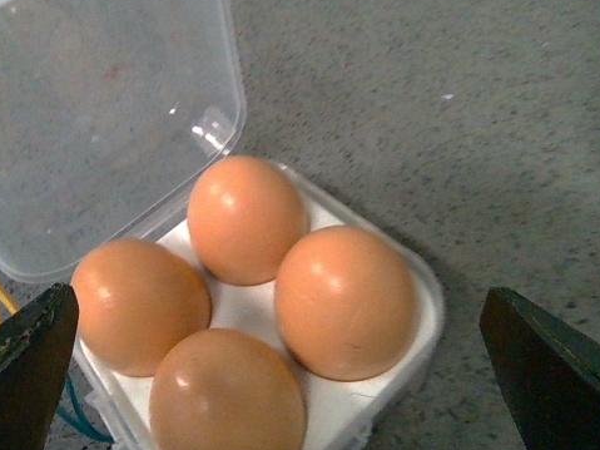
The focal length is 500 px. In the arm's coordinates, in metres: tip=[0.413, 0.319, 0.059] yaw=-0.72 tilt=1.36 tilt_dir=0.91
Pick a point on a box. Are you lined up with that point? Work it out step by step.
Box: at (25, 97)
Spot straight below the gripper: (307, 396)
Offset right in the image ~ -0.059 m
Offset up in the image ~ 0.056 m
Image right, in the arm's axes = (cos(yaw), sin(yaw)) = (cos(-0.72), sin(-0.72)) = (0.752, -0.659)
Image up, in the arm's axes = (-sin(yaw), cos(yaw)) = (0.659, 0.752)
Move = offset right * image right + offset up * image up = -0.059 * (0.752, -0.659) + 0.056 * (0.659, 0.752) = (-0.007, 0.081) m
Target = tip + move = (0.413, 0.319) + (-0.007, 0.081) = (0.406, 0.400) m
Length of the move = sqrt((-0.007)**2 + 0.081**2) = 0.081 m
Lined up (within 0.02 m)? 0.081 >= 0.02, so no
